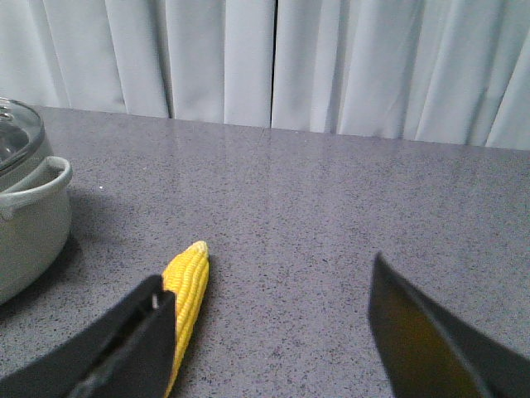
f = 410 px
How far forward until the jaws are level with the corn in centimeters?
about 22.1 cm
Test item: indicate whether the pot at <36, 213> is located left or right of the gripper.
left
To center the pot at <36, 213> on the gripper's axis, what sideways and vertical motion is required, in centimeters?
21.2 cm left, then 8.2 cm down
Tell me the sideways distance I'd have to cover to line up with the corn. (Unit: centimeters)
7.5 cm left
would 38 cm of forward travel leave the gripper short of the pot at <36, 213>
no
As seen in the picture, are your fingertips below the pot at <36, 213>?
yes
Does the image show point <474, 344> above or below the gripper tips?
below
